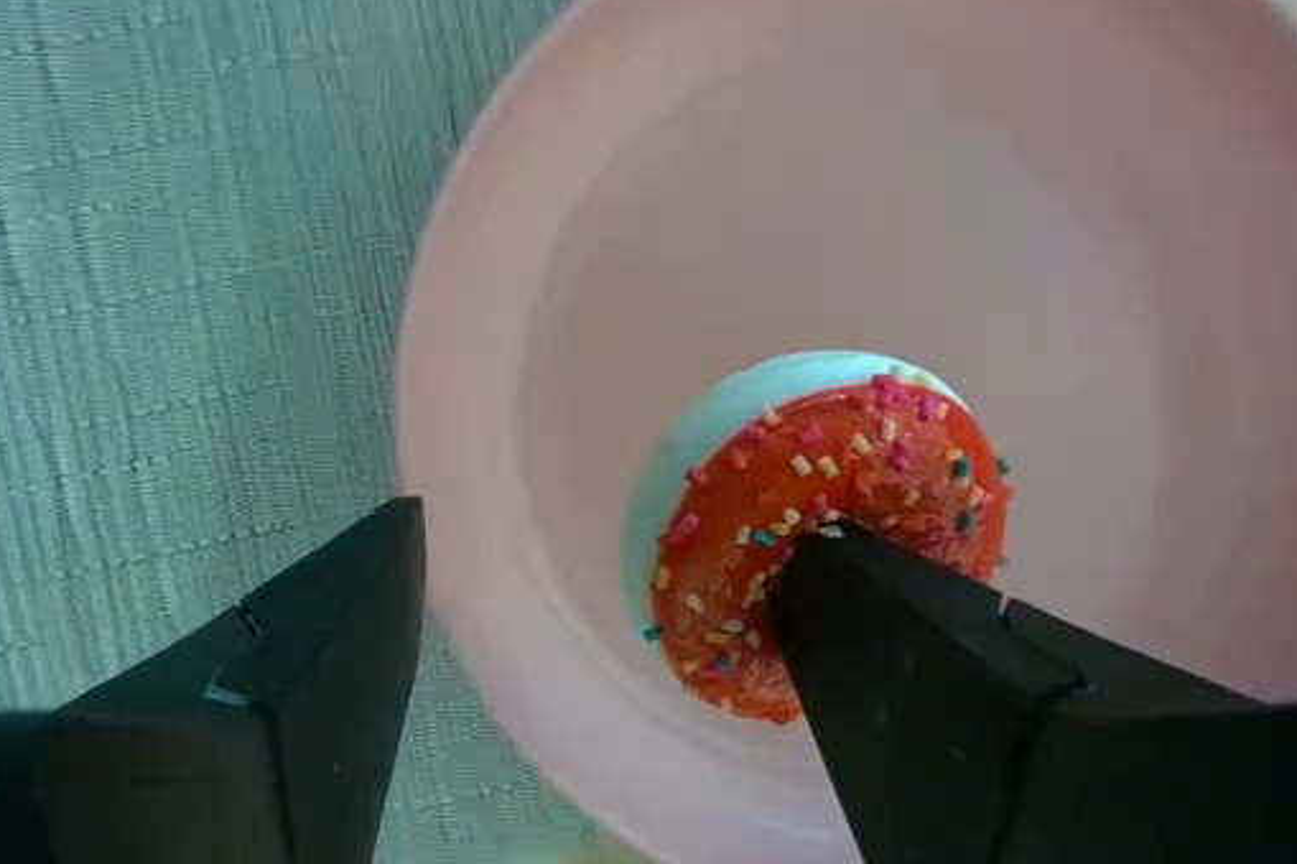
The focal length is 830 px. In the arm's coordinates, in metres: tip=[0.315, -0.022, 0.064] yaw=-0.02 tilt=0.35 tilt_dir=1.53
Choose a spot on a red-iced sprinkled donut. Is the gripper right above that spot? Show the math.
Red-iced sprinkled donut: at (770, 488)
Where the gripper would land: (612, 542)
Offset right in the image ≈ 0.016 m
Offset up in the image ≈ 0.009 m
Image right, in the arm's axes = (cos(yaw), sin(yaw)) = (cos(-0.02), sin(-0.02)) = (1.000, -0.020)
Image up, in the arm's axes = (-sin(yaw), cos(yaw)) = (0.020, 1.000)
Move = offset right · image right + offset up · image up = 0.016 · (1.000, -0.020) + 0.009 · (0.020, 1.000) = (0.016, 0.009) m
New position = tip + move = (0.315, -0.022) + (0.016, 0.009) = (0.331, -0.013) m
Distance to move = √(0.016² + 0.009²) = 0.018 m
Lined up (within 0.02 m)? 0.018 < 0.02, so yes
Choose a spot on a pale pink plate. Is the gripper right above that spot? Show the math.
Pale pink plate: at (564, 279)
Where the gripper would land: (612, 542)
Offset right in the image ≈ -0.004 m
Offset up in the image ≈ 0.042 m
Image right, in the arm's axes = (cos(yaw), sin(yaw)) = (cos(-0.02), sin(-0.02)) = (1.000, -0.020)
Image up, in the arm's axes = (-sin(yaw), cos(yaw)) = (0.020, 1.000)
Move = offset right · image right + offset up · image up = -0.004 · (1.000, -0.020) + 0.042 · (0.020, 1.000) = (-0.003, 0.042) m
New position = tip + move = (0.315, -0.022) + (-0.003, 0.042) = (0.312, 0.020) m
Distance to move = √((-0.003)² + 0.042²) = 0.042 m
Lined up (within 0.02 m)? 0.042 ≥ 0.02, so no
